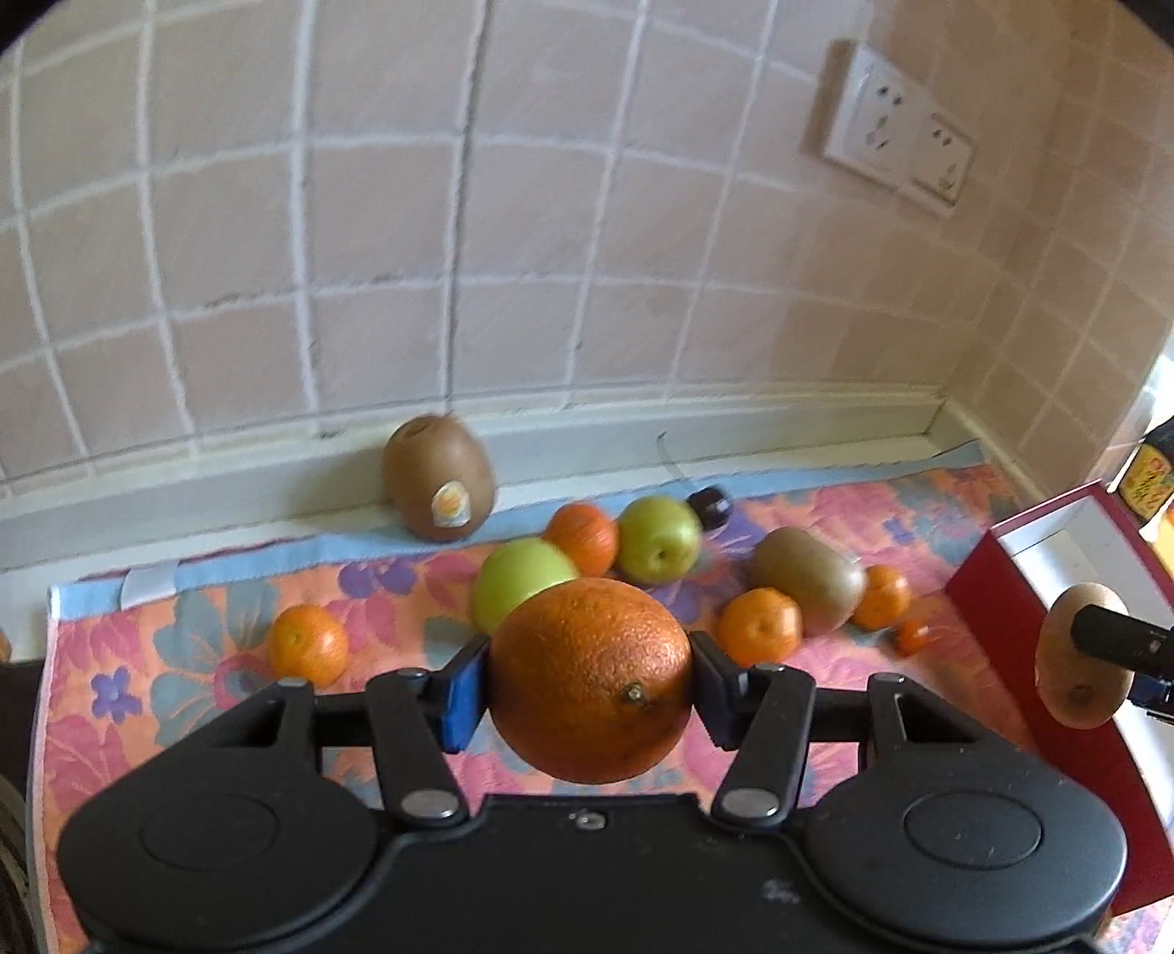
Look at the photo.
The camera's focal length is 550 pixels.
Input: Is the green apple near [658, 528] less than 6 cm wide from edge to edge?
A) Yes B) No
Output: A) Yes
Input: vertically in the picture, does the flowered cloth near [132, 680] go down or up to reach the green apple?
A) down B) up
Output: B) up
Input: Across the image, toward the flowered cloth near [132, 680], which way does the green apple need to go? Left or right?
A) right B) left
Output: B) left
